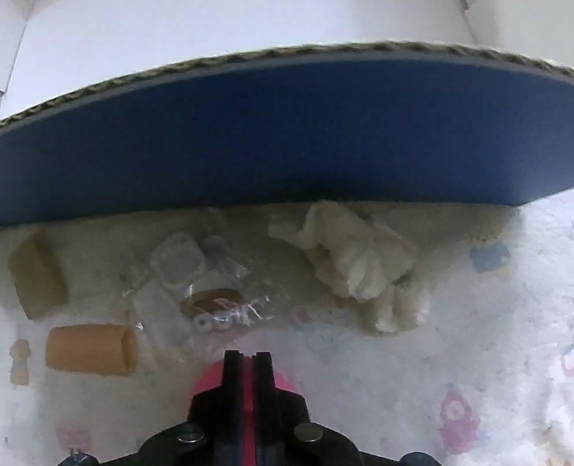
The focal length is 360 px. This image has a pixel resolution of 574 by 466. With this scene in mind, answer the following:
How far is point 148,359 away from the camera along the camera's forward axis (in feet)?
0.470

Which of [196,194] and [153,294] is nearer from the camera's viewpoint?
[196,194]

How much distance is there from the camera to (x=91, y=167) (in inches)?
3.06

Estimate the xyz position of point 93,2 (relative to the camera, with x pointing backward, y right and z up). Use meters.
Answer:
(-0.197, -0.135, 0.178)

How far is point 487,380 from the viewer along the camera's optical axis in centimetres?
12.0

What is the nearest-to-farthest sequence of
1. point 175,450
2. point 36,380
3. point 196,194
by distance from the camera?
point 175,450
point 196,194
point 36,380

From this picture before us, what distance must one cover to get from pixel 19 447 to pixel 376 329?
20.2 cm

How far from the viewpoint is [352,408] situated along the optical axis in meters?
0.126

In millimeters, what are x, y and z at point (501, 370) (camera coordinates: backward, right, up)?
(-120, 90, -53)

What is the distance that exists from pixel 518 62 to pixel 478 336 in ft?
0.399

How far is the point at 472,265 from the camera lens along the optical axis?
13.6 centimetres

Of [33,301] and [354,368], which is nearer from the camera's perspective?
[354,368]

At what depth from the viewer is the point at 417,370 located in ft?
0.416

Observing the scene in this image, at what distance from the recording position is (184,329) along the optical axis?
0.477 feet

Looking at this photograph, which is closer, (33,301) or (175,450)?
(175,450)

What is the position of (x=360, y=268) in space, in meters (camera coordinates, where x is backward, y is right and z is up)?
(-0.111, 0.023, -0.011)

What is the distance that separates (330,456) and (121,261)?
0.134 meters

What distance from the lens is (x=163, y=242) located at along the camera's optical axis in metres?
0.153

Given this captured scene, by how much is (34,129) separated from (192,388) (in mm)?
123

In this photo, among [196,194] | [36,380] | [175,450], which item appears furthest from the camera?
[36,380]

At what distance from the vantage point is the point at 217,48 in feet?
0.567

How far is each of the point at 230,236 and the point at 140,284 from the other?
48 mm
